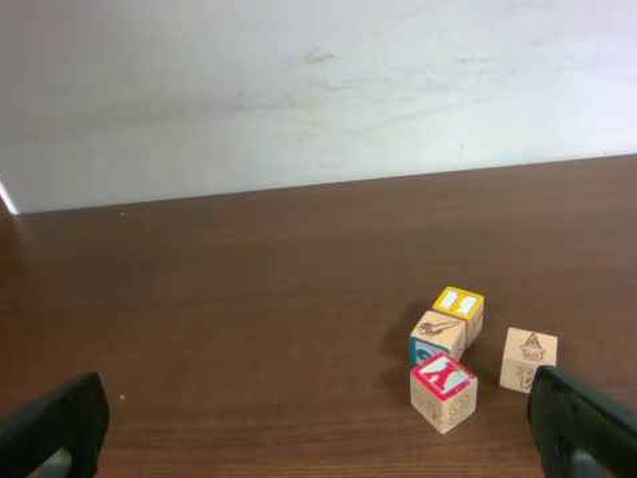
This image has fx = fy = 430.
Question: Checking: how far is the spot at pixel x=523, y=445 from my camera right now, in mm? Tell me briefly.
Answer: 252 mm or so.

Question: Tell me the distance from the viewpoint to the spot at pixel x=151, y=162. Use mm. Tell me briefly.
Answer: Maybe 629 mm.

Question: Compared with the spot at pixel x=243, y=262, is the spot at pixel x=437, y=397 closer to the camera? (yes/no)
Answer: Yes

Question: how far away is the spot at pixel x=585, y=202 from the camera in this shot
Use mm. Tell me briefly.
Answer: Close to 483 mm.

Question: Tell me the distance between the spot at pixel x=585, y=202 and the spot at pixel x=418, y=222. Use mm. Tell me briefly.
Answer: approx 190 mm

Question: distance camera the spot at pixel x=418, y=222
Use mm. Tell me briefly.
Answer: Looks like 496 mm.

